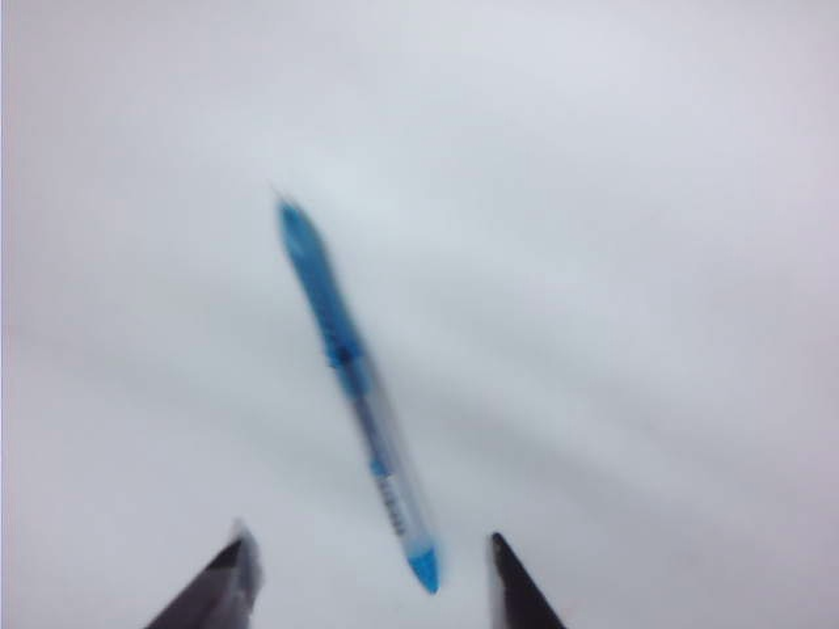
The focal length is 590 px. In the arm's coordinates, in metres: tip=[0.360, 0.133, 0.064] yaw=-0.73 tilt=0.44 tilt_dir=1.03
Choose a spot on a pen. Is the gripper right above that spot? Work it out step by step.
Pen: at (345, 353)
Going straight down, the gripper lands at: (431, 390)
Error right in the image ≈ -0.026 m
Error up in the image ≈ 0.013 m
Image right, in the arm's axes = (cos(yaw), sin(yaw)) = (cos(-0.73), sin(-0.73)) = (0.745, -0.667)
Image up, in the arm's axes = (-sin(yaw), cos(yaw)) = (0.667, 0.745)
Move = error right × image right + error up × image up = -0.026 × (0.745, -0.667) + 0.013 × (0.667, 0.745) = (-0.011, 0.027) m
Goal = tip + move = (0.360, 0.133) + (-0.011, 0.027) = (0.349, 0.160) m
Length of the move = √((-0.011)² + 0.027²) = 0.029 m
Lined up (within 0.02 m)? 0.029 ≥ 0.02, so no
